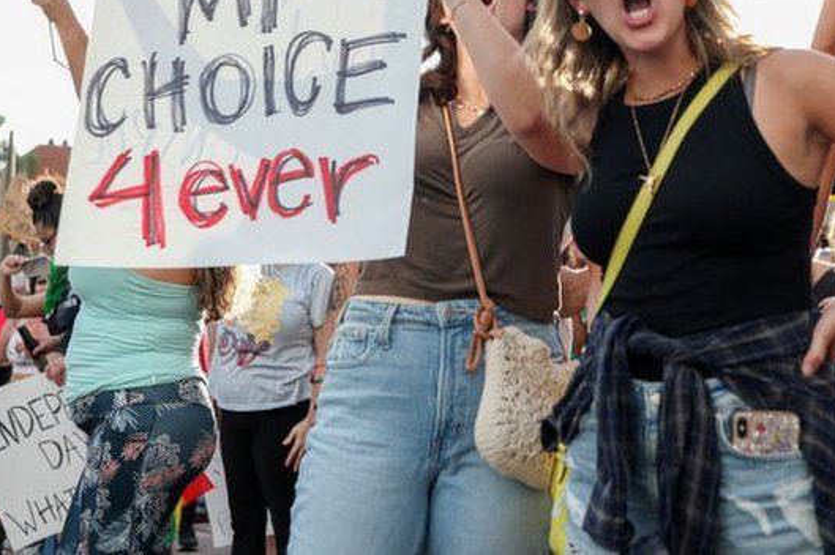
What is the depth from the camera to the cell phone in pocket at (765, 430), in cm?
270.3
